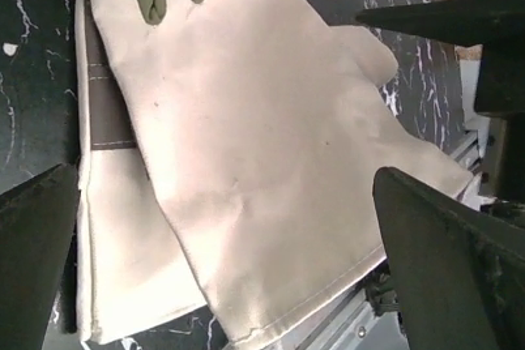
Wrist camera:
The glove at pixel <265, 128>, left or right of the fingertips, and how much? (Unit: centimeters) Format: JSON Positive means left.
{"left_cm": -2.0}
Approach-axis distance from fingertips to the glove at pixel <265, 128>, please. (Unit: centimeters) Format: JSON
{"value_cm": 8.3}
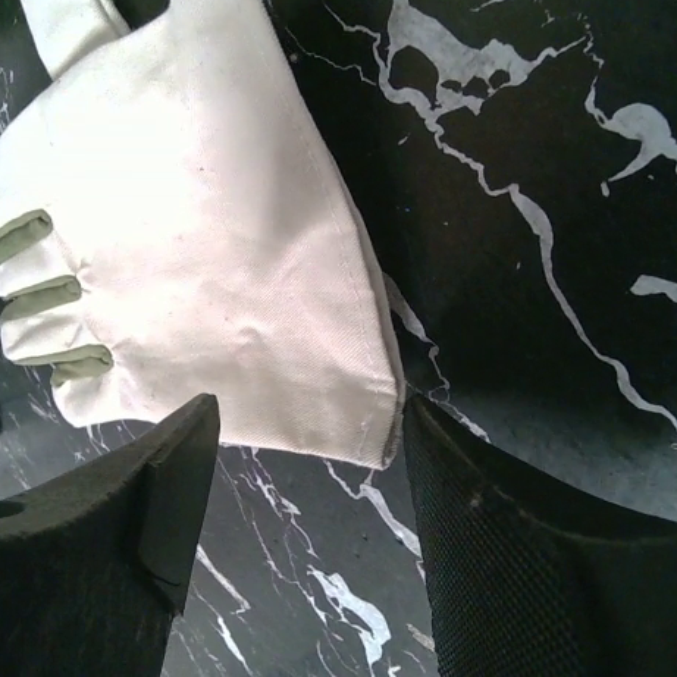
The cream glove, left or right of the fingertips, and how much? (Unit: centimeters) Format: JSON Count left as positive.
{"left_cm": 3.5}
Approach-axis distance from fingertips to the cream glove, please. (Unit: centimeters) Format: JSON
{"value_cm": 5.1}
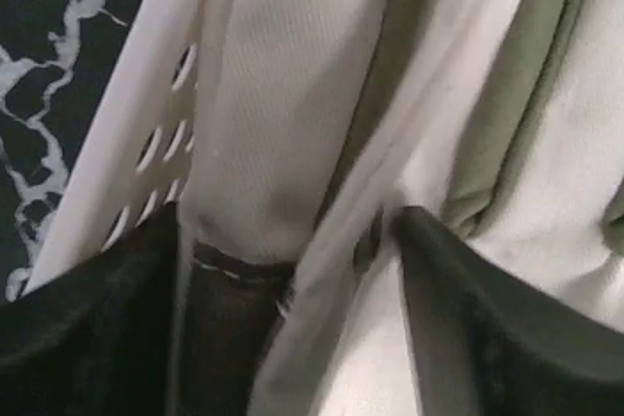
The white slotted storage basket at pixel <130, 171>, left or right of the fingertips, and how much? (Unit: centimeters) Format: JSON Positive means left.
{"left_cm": 2.6}
